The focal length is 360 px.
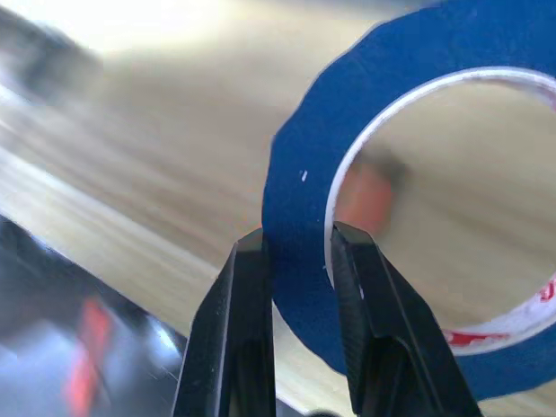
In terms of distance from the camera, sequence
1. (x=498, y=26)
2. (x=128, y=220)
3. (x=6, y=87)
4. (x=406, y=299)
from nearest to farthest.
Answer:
(x=406, y=299) < (x=498, y=26) < (x=128, y=220) < (x=6, y=87)

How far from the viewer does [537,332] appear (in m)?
0.100

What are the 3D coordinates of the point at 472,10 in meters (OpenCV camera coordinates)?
(0.049, -0.050, 0.089)

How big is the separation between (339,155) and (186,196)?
0.691 feet

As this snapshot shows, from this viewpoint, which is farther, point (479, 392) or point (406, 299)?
point (479, 392)

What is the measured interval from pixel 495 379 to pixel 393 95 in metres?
0.084

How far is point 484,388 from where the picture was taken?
100 millimetres

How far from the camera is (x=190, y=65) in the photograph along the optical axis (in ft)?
1.046

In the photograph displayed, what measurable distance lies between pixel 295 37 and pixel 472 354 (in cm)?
27.3

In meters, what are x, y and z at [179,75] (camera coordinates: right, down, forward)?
(-0.090, -0.121, 0.319)

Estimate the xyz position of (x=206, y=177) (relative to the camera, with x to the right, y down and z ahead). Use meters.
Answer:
(-0.058, -0.025, 0.285)

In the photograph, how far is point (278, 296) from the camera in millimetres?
100

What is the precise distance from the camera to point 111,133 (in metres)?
0.324

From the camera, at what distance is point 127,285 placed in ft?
0.921

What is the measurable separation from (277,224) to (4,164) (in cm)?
38.2

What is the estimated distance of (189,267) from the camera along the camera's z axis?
27.0cm

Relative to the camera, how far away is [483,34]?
9.0 cm

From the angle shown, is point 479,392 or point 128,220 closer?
point 479,392

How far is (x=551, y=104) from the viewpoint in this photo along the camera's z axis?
101 millimetres

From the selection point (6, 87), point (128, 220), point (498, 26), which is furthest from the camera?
point (6, 87)

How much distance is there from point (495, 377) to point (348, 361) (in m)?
0.055

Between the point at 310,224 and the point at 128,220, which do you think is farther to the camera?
the point at 128,220
